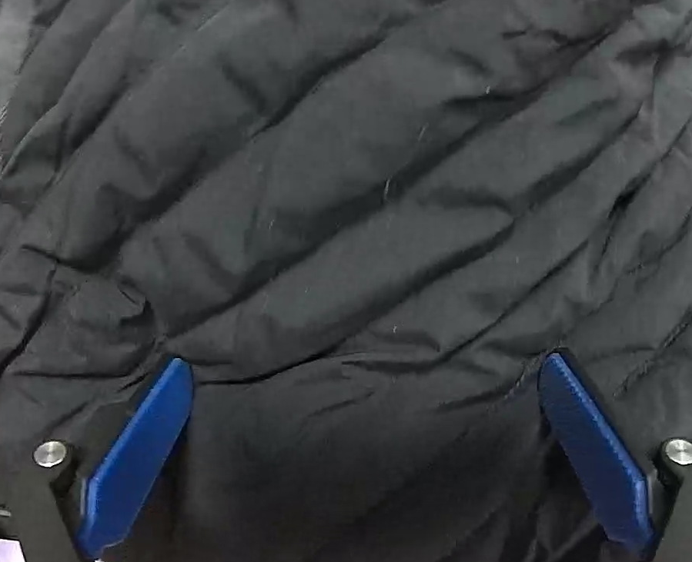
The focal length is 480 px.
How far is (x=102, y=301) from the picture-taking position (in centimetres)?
10.9

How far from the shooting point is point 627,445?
0.071 m

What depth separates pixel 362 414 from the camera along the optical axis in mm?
109

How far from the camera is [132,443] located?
0.076m

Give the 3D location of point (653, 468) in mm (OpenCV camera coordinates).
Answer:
(53, 35, 65)

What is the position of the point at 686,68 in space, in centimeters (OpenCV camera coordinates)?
(10.1, -6.0, 10.1)

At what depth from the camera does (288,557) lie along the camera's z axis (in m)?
0.105

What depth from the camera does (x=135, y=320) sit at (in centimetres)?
10.9

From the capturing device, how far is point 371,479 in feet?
0.351

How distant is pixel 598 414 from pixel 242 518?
0.285 ft

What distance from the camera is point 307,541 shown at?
0.105 m

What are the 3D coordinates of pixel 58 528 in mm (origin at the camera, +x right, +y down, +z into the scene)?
(-40, 36, 50)

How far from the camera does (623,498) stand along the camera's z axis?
0.217 ft
